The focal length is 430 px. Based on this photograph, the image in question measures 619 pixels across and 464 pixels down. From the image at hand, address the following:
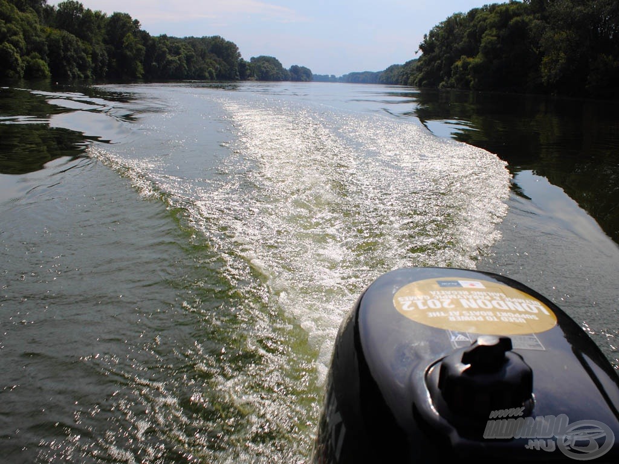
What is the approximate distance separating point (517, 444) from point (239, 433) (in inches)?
63.1

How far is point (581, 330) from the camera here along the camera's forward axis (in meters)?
1.58

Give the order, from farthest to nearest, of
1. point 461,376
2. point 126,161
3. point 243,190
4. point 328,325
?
point 126,161 > point 243,190 > point 328,325 > point 461,376

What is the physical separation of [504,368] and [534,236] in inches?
170

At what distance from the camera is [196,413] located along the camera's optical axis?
238cm

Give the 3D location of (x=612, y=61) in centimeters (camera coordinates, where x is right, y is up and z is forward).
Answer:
(2455, 1378, 3447)

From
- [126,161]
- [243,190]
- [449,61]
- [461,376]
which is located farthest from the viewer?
[449,61]

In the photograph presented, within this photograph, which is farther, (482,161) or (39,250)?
(482,161)

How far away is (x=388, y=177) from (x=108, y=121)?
10234 mm

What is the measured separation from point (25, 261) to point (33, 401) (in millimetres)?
2059

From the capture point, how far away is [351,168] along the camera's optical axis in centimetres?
737

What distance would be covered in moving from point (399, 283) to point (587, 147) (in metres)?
11.3

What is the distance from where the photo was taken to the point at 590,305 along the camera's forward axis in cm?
348

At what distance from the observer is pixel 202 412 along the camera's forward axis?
7.81 ft

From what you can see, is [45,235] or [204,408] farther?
[45,235]

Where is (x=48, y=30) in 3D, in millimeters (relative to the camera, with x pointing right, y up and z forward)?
(-35803, 27607, 58281)

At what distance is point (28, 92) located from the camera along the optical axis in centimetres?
2356

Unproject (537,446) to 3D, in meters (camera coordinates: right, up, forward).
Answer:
(0.56, -0.52, 1.04)

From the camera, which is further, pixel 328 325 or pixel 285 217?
pixel 285 217

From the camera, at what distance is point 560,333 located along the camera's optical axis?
4.91 feet

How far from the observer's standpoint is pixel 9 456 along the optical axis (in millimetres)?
2152

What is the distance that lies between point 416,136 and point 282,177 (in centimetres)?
575

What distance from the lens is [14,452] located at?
218 centimetres
